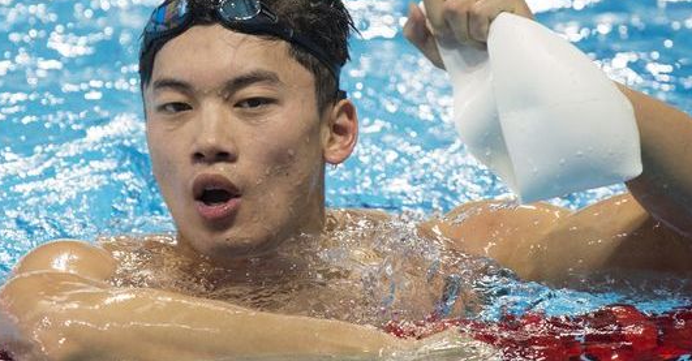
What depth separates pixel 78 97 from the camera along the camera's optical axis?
29.4ft

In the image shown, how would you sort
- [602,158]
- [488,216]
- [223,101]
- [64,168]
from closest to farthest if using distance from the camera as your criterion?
1. [602,158]
2. [223,101]
3. [488,216]
4. [64,168]

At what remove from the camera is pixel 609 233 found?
5.26 metres

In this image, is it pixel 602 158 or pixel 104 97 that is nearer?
pixel 602 158

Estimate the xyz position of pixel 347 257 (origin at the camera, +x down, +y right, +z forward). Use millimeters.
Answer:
(156, 3, 5439)

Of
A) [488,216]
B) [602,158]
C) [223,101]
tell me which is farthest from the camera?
[488,216]

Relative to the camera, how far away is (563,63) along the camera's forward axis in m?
4.14

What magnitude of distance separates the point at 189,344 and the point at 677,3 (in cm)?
649

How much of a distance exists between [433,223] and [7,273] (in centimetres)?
131

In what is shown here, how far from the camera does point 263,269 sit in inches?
204

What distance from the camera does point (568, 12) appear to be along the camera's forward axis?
10.2 m

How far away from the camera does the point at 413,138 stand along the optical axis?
8521 mm

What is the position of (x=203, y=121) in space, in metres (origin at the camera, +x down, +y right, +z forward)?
(-0.11, -0.26, 4.85)

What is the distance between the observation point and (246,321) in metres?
4.17

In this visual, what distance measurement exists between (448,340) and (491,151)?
33cm

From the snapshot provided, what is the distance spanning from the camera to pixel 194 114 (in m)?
4.93

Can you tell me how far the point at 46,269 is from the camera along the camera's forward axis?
4626 mm

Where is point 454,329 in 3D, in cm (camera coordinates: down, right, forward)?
(25, 18, 458)

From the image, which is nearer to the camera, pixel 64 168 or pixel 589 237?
pixel 589 237

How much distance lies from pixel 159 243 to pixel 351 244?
1.31 feet

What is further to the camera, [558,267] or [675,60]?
[675,60]

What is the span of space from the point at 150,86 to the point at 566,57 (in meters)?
1.26

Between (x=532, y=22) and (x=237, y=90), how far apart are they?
2.95 ft
